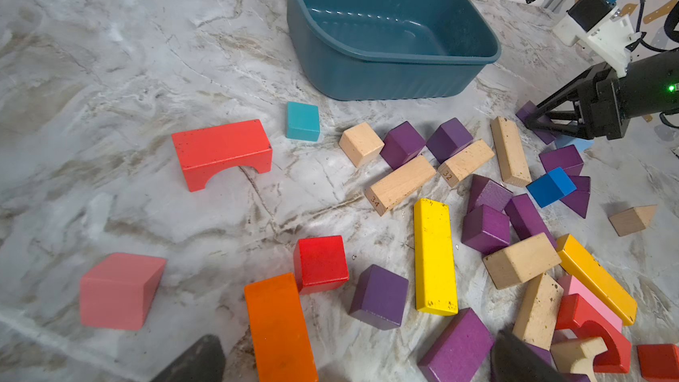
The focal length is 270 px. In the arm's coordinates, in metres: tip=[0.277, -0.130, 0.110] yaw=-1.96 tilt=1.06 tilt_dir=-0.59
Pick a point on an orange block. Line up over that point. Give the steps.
Orange block: at (279, 339)
Going straight down, the gripper lands at: (310, 355)
Gap right in the picture ≈ -0.023 m
Gap up in the picture ≈ 0.006 m
Picture right, in the arm's axes = (cos(yaw), sin(yaw)) = (cos(-1.96), sin(-1.96)) = (-0.379, -0.925)
Picture up, in the arm's axes = (-sin(yaw), cos(yaw)) = (0.925, -0.379)
Move = gap right × picture right + gap up × picture up = -0.023 × (-0.379, -0.925) + 0.006 × (0.925, -0.379) = (0.014, 0.019) m
Target = tip + move = (0.277, -0.130) + (0.014, 0.019) = (0.291, -0.111) m
Distance to move = √(0.014² + 0.019²) = 0.024 m
Lined up to begin with (within 0.02 m)? 0.024 ≥ 0.02, so no
